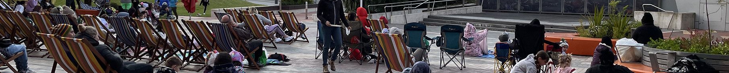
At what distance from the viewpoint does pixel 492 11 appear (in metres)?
27.7

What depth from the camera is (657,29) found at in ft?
37.4

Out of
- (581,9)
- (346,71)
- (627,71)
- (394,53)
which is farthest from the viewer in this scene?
(581,9)

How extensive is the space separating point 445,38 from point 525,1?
53.5 feet

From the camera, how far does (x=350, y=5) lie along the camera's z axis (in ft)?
85.4

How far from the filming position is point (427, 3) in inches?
1006

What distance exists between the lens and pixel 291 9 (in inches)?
1245

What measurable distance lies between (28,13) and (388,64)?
7.35 meters

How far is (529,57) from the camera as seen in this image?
8298 mm

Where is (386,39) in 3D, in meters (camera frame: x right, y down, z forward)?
(0.18, 0.02, 8.80)

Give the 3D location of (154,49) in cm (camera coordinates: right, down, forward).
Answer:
(-213, 13, 1097)

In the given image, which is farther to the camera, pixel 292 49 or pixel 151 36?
pixel 292 49

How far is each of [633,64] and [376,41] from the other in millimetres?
2863

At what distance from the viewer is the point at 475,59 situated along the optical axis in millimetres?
12353

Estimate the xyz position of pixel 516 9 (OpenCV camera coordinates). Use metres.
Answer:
(3.85, -0.68, 27.36)

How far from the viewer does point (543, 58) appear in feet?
27.1

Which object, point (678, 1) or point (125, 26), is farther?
point (678, 1)

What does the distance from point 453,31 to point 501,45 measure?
56 cm

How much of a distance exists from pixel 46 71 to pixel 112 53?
2593mm

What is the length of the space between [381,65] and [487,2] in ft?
56.3

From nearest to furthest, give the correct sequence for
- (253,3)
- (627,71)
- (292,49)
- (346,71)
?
(627,71), (346,71), (292,49), (253,3)

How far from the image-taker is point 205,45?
10538 millimetres

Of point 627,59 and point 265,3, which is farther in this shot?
point 265,3
